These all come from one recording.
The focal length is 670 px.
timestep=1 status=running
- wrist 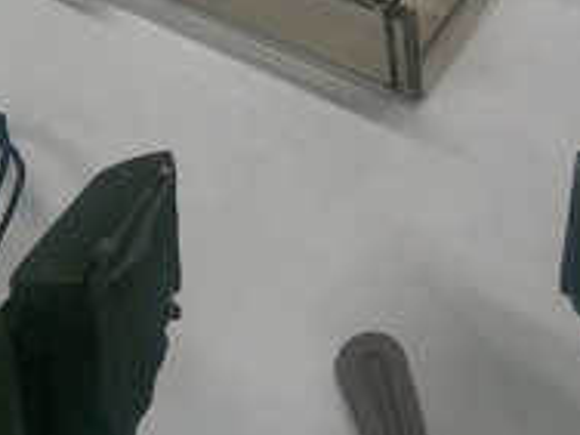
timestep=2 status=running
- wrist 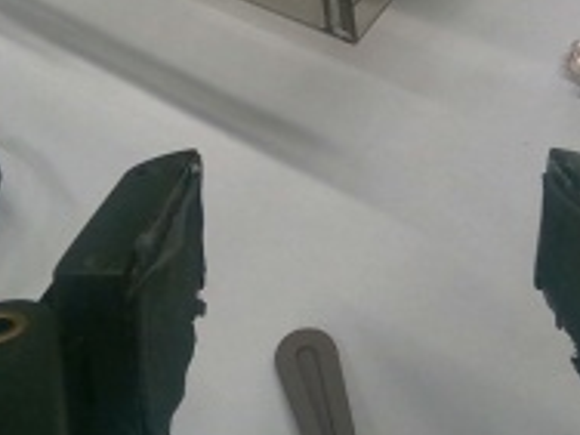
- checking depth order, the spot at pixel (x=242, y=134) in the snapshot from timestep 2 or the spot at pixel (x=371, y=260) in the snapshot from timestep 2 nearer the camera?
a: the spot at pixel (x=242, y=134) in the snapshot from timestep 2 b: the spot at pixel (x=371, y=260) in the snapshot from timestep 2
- b
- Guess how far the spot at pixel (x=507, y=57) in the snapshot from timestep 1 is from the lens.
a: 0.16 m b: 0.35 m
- a
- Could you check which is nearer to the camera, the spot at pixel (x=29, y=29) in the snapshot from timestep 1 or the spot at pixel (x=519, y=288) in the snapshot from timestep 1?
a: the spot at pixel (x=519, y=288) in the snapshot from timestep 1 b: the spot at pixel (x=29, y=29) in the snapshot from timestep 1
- a
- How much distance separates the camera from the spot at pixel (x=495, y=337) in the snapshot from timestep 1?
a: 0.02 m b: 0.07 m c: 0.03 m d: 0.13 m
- d
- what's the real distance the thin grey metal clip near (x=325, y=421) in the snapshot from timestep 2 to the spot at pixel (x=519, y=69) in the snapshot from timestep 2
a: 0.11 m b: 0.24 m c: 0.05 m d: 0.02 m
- a
